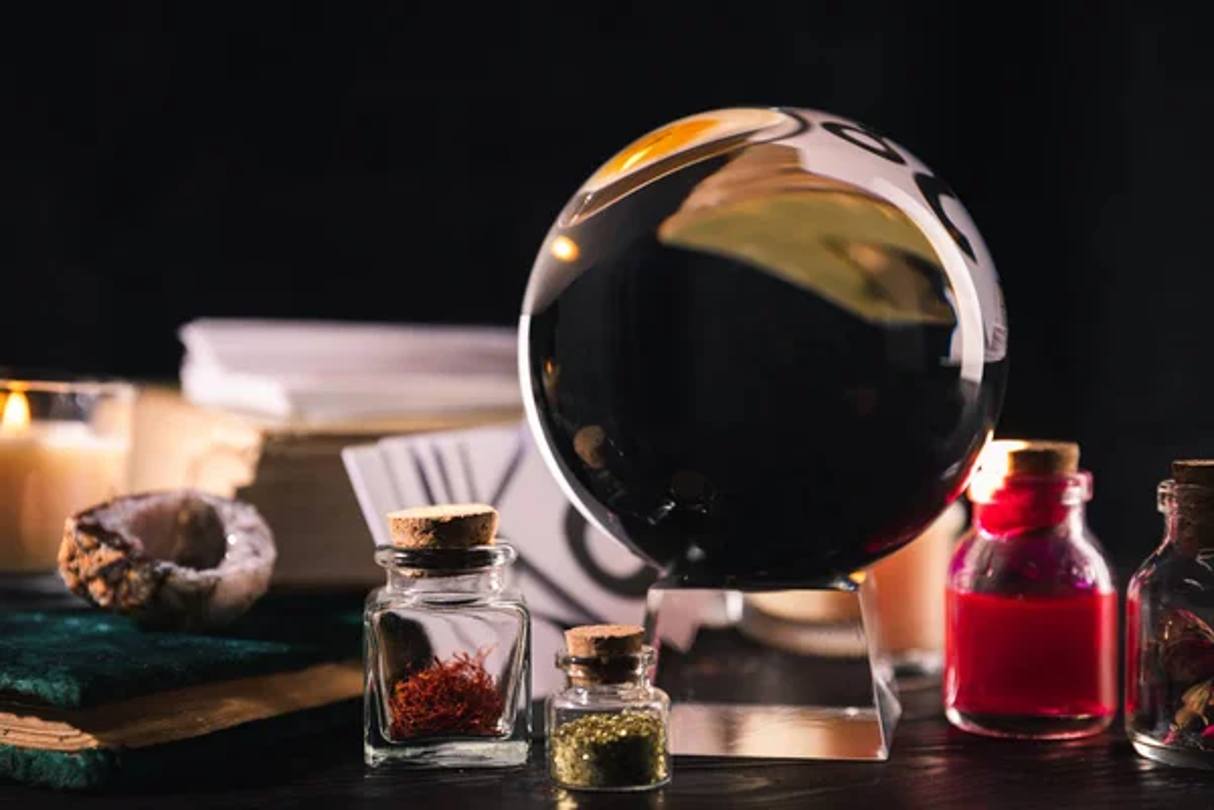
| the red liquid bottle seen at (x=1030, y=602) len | 0.07 metres |
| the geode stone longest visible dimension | 0.05 metres |
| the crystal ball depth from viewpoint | 0.55 metres |
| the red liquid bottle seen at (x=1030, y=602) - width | 0.04 metres |
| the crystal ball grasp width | 0.11 metres |
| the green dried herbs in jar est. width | 0.03 metres |
